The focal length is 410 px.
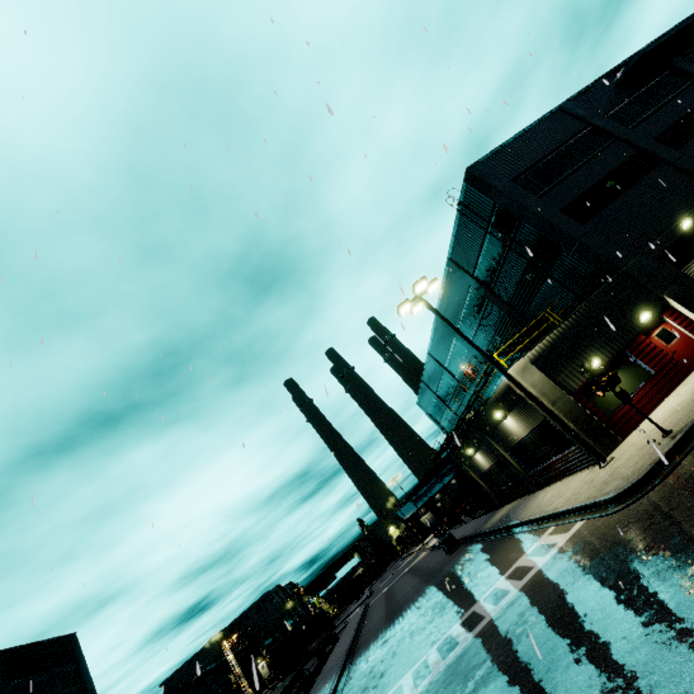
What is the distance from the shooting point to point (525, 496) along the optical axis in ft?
83.2

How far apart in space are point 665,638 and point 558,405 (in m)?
12.5

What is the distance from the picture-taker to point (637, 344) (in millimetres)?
18188

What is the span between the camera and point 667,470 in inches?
409

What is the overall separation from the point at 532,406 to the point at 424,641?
1044 cm

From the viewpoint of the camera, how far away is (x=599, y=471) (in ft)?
49.4

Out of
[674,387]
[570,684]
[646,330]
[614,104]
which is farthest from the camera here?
[614,104]

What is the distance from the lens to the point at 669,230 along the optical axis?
20559 millimetres

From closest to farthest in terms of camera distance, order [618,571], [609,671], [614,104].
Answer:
[609,671] → [618,571] → [614,104]

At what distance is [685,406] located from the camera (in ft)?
43.8

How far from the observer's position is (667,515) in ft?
27.6

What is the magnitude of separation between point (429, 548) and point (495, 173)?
165 feet

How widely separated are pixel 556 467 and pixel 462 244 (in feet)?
51.9

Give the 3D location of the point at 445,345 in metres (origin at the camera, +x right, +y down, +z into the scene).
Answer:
(9.86, -0.13, 40.71)

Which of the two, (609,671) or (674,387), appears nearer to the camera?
(609,671)

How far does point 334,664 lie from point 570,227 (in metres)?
30.9

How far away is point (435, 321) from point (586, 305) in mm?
20195

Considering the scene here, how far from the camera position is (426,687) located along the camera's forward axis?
10.8m

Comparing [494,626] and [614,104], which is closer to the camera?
[494,626]

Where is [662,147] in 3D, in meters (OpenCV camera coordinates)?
(17.77, -11.21, 23.27)

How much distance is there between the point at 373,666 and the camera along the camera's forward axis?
1836 cm

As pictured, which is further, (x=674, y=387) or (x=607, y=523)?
(x=674, y=387)

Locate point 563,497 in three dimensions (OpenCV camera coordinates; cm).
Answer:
(836, 581, 1590)
